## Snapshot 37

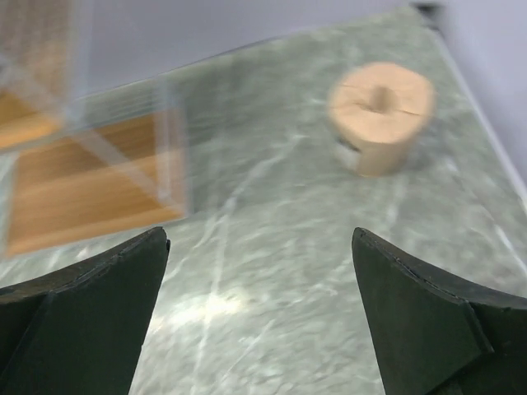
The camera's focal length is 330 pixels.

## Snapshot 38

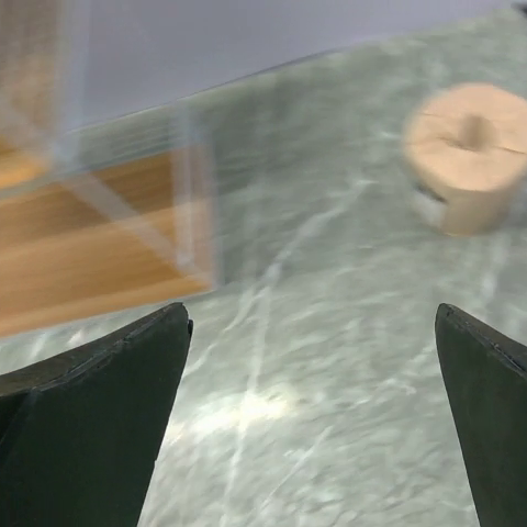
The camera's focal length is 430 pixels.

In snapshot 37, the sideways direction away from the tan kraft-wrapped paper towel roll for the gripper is left.
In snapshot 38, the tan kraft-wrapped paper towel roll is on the right.
